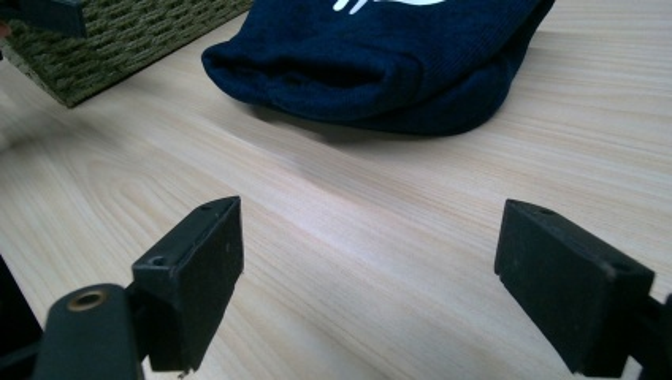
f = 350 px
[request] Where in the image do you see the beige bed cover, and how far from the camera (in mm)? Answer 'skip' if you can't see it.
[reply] skip
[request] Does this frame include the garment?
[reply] yes
